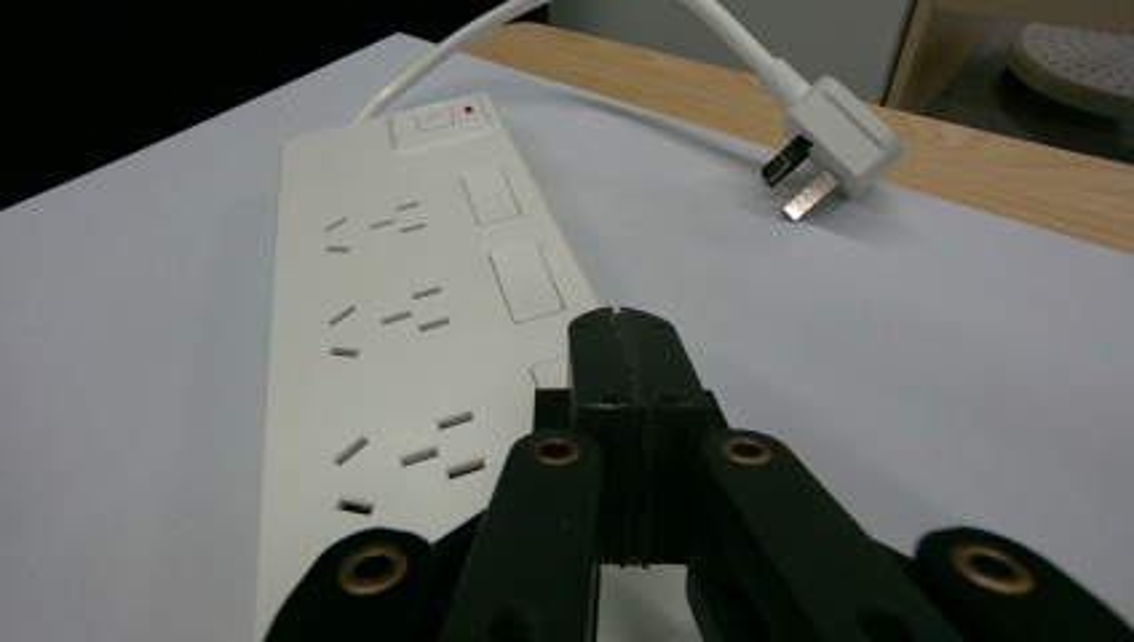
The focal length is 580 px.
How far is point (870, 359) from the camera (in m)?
0.158
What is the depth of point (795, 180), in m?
0.216
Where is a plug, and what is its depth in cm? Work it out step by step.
Pixel: (841, 135)
Opposite edges: (786, 113), (860, 195)
Apparent span = √((860 - 786)² + (195 - 113)²) = 110 px
Physical span ≈ 3.6 cm
Distance from the camera = focal length · physical span / apparent span = 580 · 3.6 / 110 = 19.0 cm
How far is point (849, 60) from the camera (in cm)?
114.7
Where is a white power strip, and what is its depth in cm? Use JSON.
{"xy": [431, 290], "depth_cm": 15.8}
